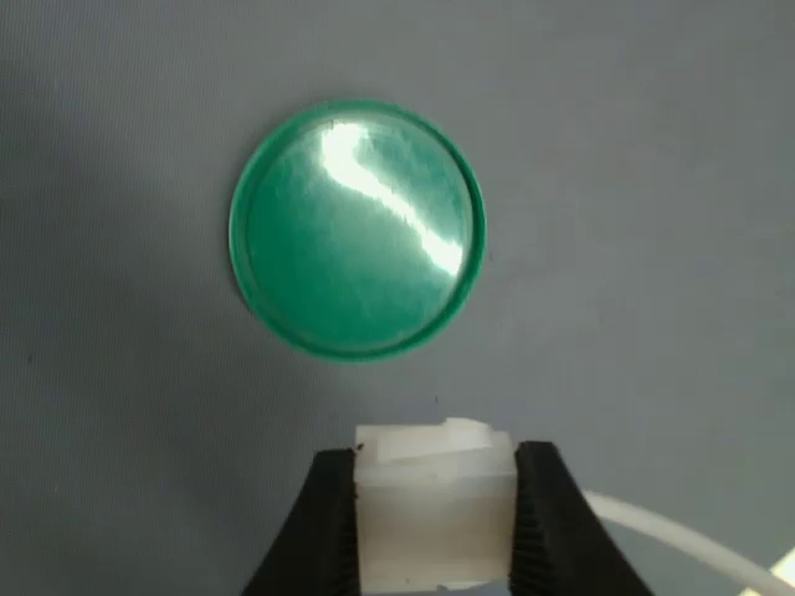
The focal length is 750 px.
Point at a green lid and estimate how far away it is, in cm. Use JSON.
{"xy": [357, 220], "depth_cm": 25.6}
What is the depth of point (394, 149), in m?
0.253
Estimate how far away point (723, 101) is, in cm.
26.9
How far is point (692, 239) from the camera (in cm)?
27.8
